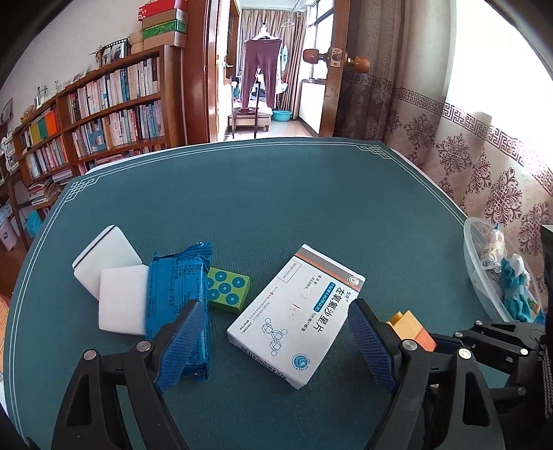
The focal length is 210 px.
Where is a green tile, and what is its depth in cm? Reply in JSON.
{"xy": [228, 293], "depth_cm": 15.7}
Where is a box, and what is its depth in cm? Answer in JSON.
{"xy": [296, 313], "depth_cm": 14.3}
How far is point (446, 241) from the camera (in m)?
0.242
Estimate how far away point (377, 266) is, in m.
0.203
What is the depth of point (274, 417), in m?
0.107
